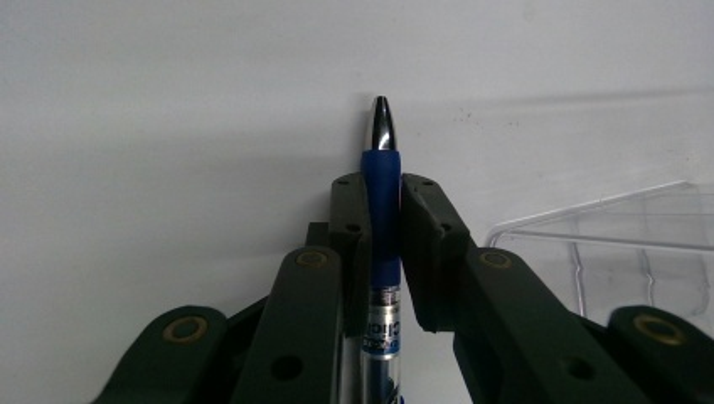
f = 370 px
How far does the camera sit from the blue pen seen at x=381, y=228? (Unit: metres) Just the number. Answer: 0.092
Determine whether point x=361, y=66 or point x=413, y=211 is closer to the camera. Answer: point x=413, y=211
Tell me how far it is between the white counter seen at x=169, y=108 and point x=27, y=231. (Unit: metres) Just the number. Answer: 0.043
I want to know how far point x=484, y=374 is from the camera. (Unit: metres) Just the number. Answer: 0.068
